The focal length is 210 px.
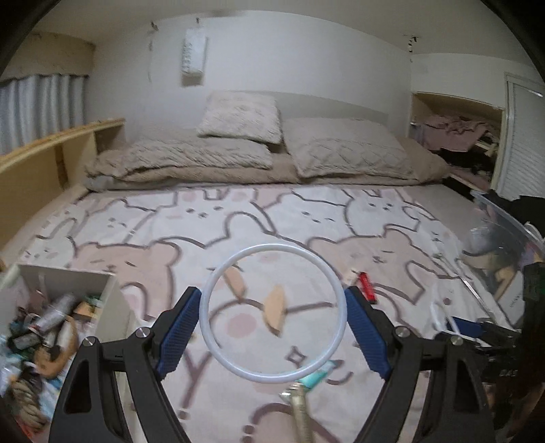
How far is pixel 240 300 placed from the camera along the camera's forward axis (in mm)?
331

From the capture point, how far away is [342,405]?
177 mm

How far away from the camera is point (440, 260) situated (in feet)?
1.34

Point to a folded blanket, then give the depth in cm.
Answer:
(191,159), 73.8 cm

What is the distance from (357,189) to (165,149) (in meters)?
0.79

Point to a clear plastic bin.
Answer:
(504, 217)

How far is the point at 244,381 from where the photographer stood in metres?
0.21

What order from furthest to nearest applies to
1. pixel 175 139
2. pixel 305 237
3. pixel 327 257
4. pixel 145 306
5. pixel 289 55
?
pixel 289 55 → pixel 175 139 → pixel 305 237 → pixel 327 257 → pixel 145 306

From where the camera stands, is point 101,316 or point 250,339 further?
point 250,339

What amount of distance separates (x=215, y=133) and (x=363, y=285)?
82.8 centimetres

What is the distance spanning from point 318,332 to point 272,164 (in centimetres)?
68.7

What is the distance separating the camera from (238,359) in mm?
238

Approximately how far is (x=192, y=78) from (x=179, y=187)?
27.72 inches

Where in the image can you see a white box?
(68, 273)

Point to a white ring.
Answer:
[218, 273]

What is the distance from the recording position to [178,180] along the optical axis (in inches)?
28.80

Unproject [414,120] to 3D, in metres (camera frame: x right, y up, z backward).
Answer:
(1.080, 0.846, -1.118)

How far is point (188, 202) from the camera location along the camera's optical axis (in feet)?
2.07

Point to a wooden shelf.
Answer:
(51,146)

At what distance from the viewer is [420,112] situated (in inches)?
42.55

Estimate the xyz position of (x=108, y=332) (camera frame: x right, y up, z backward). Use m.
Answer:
(-0.177, -0.108, -0.158)

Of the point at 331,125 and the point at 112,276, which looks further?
the point at 331,125
